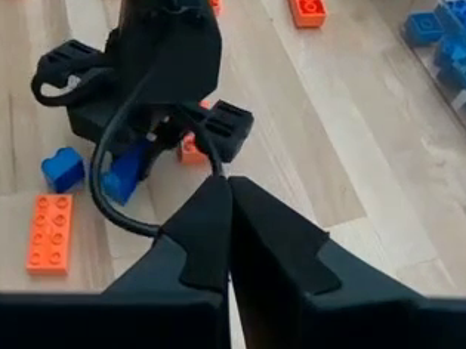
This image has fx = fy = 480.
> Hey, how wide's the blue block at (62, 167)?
3.5 cm.
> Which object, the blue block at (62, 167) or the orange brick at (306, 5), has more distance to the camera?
The orange brick.
